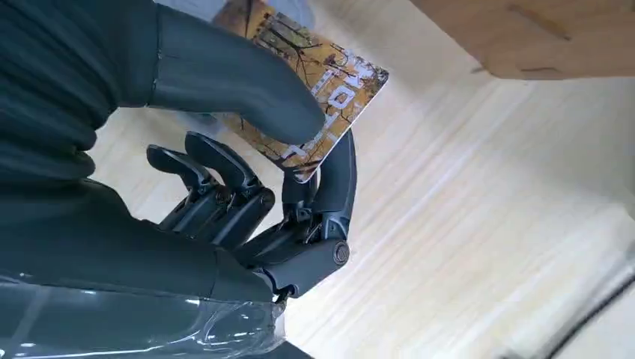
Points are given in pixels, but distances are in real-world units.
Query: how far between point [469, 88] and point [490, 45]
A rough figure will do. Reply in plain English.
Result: Taking depth into account, point [469, 88] and point [490, 45] are 33 mm apart.
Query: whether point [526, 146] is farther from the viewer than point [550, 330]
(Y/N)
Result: N
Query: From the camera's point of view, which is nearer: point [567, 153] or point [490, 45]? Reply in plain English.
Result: Between point [567, 153] and point [490, 45], the one more in the foreground is point [490, 45].
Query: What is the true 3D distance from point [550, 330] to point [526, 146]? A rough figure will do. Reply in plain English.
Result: The actual distance between point [550, 330] and point [526, 146] is close to 165 mm.
